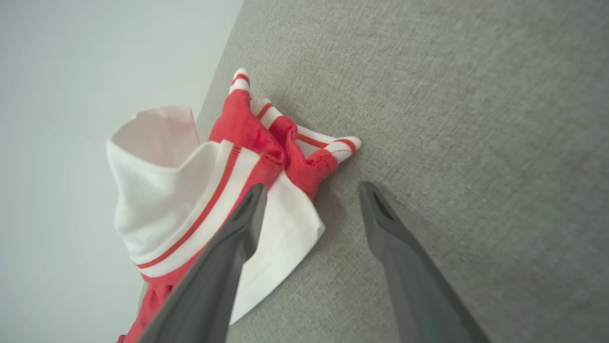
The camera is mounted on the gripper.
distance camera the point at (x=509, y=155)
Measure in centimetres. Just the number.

7.6

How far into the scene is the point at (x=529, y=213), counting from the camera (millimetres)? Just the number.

73

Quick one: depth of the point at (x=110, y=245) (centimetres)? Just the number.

63.6

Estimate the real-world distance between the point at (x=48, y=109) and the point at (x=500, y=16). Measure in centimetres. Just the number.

69.4

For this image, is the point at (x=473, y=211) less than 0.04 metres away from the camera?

No

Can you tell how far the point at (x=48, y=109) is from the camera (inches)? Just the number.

17.5

